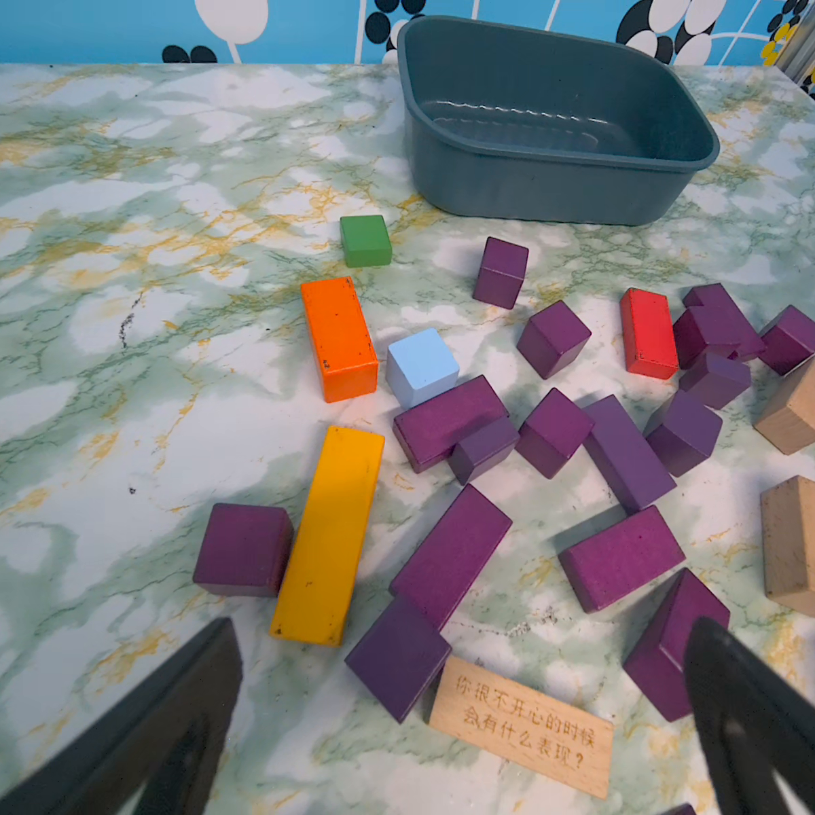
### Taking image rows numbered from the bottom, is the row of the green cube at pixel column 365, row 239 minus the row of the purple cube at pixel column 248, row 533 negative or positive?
positive

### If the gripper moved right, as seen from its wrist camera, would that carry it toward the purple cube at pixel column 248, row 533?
no

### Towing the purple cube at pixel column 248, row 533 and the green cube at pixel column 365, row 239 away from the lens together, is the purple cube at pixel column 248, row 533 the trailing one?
yes

